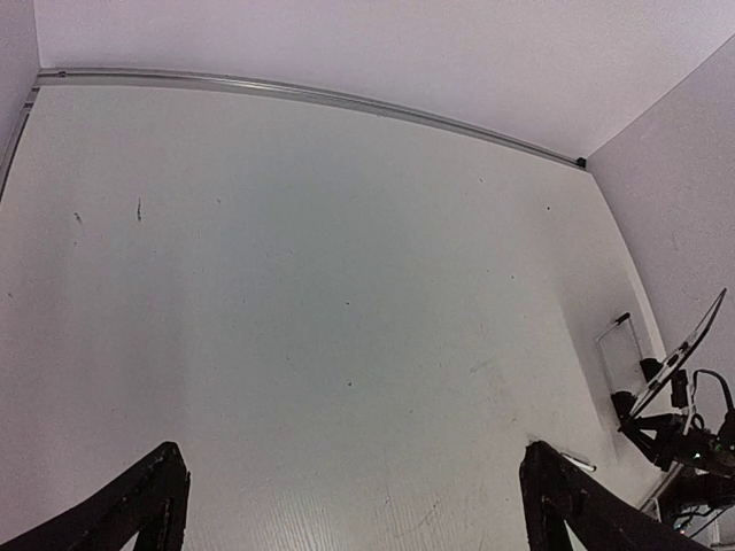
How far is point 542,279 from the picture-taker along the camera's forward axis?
0.554 meters

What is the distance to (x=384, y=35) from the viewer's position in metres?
0.484

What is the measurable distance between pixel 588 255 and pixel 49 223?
821mm

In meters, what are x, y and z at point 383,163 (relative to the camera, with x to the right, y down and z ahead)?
(0.034, -0.141, 0.511)

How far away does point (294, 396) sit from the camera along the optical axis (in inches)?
12.93

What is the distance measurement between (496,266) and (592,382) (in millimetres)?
244

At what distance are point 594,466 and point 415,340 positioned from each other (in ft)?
1.132

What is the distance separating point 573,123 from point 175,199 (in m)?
0.816

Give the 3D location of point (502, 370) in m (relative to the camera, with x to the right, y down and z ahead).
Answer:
(0.175, 0.123, 0.442)

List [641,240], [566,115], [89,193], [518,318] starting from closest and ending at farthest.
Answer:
[89,193] → [518,318] → [566,115] → [641,240]

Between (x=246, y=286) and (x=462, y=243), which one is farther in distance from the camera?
(x=462, y=243)

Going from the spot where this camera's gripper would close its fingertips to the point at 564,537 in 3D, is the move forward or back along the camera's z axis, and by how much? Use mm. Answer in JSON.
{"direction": "back", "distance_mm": 19}

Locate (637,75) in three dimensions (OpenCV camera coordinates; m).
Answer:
(0.594, -0.411, 0.611)

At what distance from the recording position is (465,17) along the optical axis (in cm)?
47.4

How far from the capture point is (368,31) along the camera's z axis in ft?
1.560

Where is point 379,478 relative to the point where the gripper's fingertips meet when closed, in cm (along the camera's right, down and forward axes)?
(2.0, 14.1, 23.1)

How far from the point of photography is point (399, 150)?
53.9cm

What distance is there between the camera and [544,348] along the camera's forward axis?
0.492 m

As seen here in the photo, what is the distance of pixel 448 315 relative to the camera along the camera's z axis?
442 mm

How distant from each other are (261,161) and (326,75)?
206mm

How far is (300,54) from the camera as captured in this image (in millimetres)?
489

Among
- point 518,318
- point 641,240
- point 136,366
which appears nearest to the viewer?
point 136,366

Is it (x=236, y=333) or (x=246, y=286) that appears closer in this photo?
(x=236, y=333)

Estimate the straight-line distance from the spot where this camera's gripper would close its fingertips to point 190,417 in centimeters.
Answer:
24.3

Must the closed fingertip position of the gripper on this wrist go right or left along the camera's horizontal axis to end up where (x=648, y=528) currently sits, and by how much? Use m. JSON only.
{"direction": "right", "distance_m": 0.054}

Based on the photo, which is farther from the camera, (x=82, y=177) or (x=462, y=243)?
(x=462, y=243)

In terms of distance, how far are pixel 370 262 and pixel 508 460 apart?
0.918 ft
